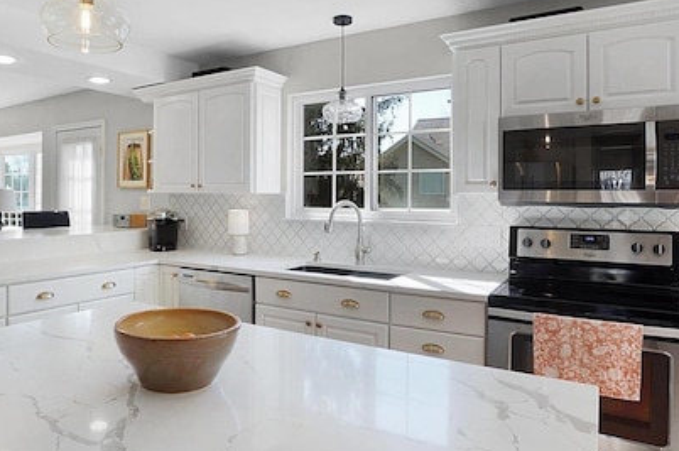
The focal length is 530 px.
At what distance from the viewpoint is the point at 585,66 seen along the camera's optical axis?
2.53m

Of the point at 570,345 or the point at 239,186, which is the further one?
the point at 239,186

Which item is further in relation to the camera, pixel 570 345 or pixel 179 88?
pixel 179 88

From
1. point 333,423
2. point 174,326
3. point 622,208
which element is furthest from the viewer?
point 622,208

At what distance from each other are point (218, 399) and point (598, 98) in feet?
7.24

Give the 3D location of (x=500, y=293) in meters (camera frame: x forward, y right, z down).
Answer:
(2.48, 0.71, 0.30)

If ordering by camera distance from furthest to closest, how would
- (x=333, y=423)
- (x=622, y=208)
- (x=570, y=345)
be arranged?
(x=622, y=208) → (x=570, y=345) → (x=333, y=423)

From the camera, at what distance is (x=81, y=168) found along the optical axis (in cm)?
502

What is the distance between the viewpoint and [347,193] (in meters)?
3.58

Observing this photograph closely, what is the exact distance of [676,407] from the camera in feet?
7.13

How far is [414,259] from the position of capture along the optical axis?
3.28 m

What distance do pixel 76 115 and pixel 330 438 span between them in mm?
5000

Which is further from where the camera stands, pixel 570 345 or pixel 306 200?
pixel 306 200

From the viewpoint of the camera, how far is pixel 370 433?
100 centimetres

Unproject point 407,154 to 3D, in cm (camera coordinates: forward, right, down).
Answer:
(339, 42, -46)

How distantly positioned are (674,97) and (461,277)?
1243 mm

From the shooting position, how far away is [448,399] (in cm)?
119

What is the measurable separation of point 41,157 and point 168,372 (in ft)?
18.3

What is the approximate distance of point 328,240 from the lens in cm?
356

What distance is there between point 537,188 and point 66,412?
2.24 metres

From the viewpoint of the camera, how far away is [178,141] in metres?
3.72

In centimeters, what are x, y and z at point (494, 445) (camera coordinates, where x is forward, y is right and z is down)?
(99, 27, 39)

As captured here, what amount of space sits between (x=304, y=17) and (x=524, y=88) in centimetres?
132
